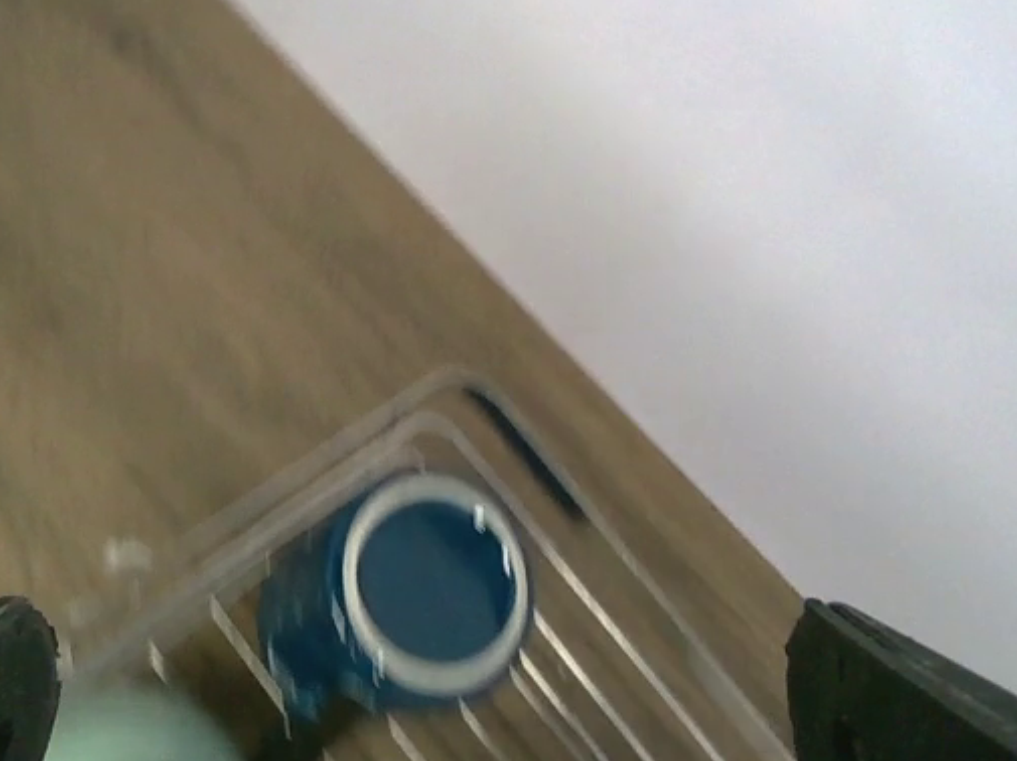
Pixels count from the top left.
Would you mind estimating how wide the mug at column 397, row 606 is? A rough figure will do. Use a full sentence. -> Width-wise, the mug at column 397, row 606 comes in at 7 cm.
